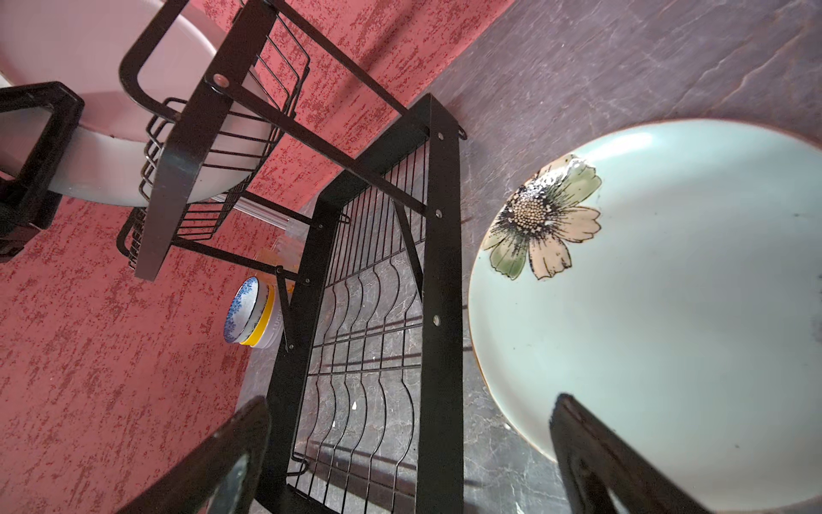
If the robot shifts sideways to the camera's right, does it go away from or toward the flower near column 540, row 218?
[a] toward
[b] away from
=> [a] toward
Relative to the flower near column 540, row 218, which way, right or left in the camera view, is the gripper's sideways misalignment?
[a] left
[b] right
=> [a] left
